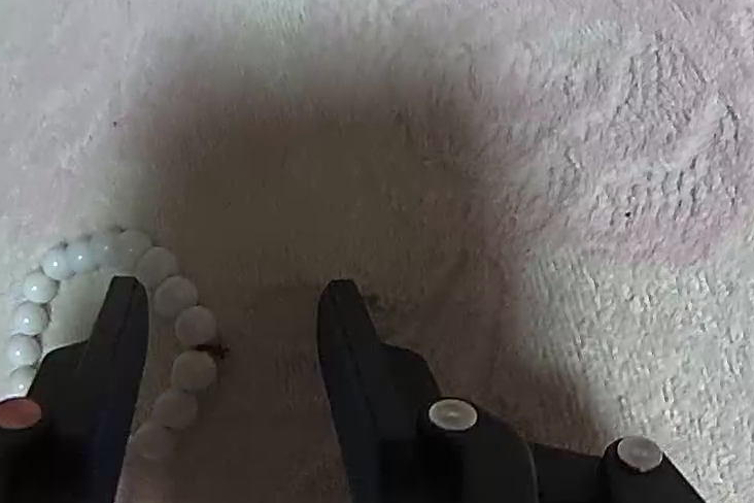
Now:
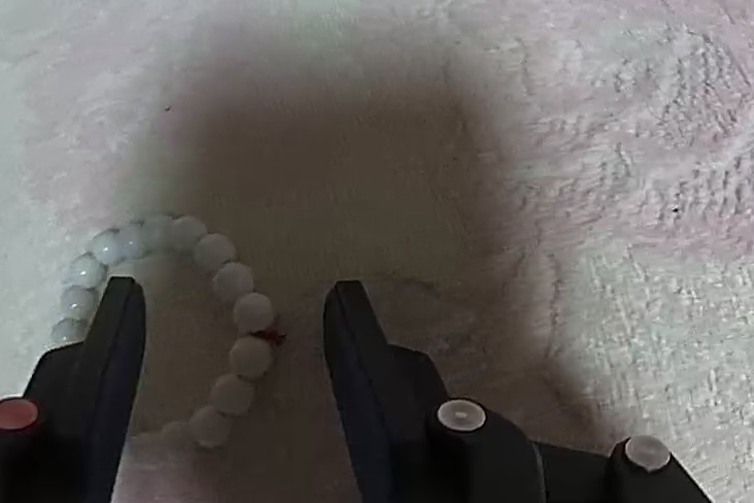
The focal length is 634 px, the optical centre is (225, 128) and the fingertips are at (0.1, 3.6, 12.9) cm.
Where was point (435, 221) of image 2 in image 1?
[378, 231]
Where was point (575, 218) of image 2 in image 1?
[521, 225]
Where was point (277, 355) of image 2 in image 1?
[222, 367]
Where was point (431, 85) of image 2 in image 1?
[374, 93]
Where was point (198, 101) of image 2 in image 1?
[145, 115]
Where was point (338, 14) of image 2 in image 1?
[283, 24]
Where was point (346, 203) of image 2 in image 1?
[289, 215]
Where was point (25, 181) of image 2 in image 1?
out of view
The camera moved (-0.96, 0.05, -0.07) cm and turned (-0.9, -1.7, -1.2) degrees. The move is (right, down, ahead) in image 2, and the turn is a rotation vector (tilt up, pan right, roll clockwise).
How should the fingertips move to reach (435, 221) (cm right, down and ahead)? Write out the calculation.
Same point in image 1: (378, 231)
Lens distortion: too large to triangulate
Depth ≈ 13.0 cm
Right of the camera ≈ 4.5 cm
Down from the camera ≈ 2.0 cm
From the fingertips = (right, down, depth) - fingertips = (4.5, 2.0, 13.0) - (0.1, 3.6, 12.9) = (4.4, -1.6, 0.1) cm
Would the fingertips close on that exact spot? maybe
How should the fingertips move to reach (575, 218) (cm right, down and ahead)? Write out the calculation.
Same point in image 1: (521, 225)
Lens distortion: too large to triangulate
Depth ≈ 11.3 cm
Right of the camera ≈ 7.1 cm
Down from the camera ≈ 1.8 cm
From the fingertips = (right, down, depth) - fingertips = (7.1, 1.8, 11.3) - (0.1, 3.6, 12.9) = (7.0, -1.8, -1.6) cm
Would the fingertips close on that exact spot? no
